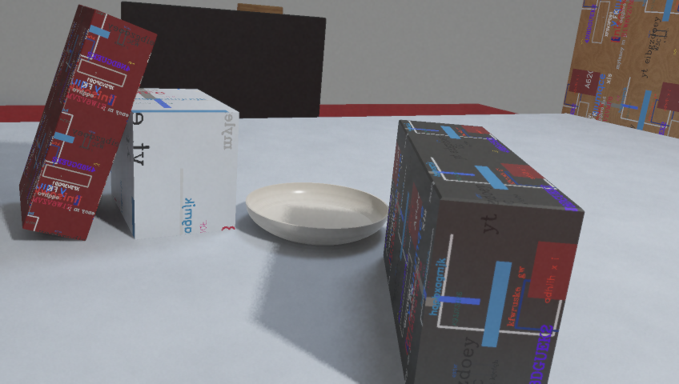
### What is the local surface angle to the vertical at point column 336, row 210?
about 90 degrees

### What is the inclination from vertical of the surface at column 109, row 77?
about 0 degrees

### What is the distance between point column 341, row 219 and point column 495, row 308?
about 22.0 centimeters

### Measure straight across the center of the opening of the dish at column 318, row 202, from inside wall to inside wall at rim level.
about 9.8 centimeters

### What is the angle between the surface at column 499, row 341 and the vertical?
about 0 degrees

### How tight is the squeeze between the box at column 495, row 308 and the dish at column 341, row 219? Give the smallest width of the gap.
about 1.3 centimeters

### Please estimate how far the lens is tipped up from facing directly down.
about 73 degrees

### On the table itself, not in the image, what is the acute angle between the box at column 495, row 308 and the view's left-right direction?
about 90 degrees

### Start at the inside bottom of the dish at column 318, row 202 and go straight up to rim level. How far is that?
about 1.4 centimeters

